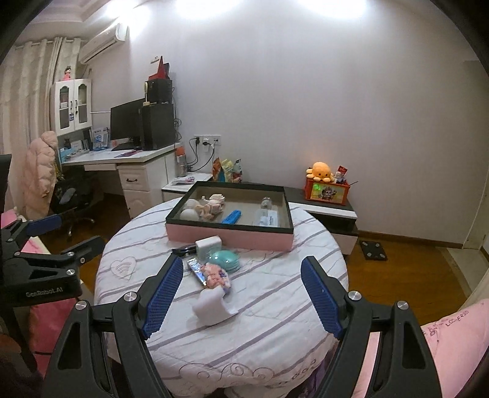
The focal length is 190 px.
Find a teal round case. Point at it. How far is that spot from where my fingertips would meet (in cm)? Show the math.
Where the fingertips would meet: at (242, 262), depth ≈ 12.9 cm
Teal round case: at (226, 259), depth ≈ 33.6 cm
Forward = object depth - fingertip depth = 33.6 - 12.9 = 20.7 cm
Right of the fingertips ≈ -2.8 cm
Down from the fingertips ≈ 5.4 cm
Straight-line distance = √(forward² + right² + down²) = √(20.7² + (-2.8)² + 5.4²) = 21.6 cm
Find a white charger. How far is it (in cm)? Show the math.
Pixel: (209, 244)
Opposite edges: (196, 253), (222, 246)
Size in the image = √((222 - 196)² + (253 - 246)²) = 27 px
True size ≈ 5.4 cm
Depth = focal length · true size / size in the image = 190 · 5.4 / 27 = 38.0 cm
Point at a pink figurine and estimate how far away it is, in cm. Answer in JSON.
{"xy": [215, 275], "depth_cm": 28.3}
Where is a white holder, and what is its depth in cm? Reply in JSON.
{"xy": [211, 307], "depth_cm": 23.0}
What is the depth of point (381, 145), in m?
1.16
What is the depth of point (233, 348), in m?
0.20
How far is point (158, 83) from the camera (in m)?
1.09
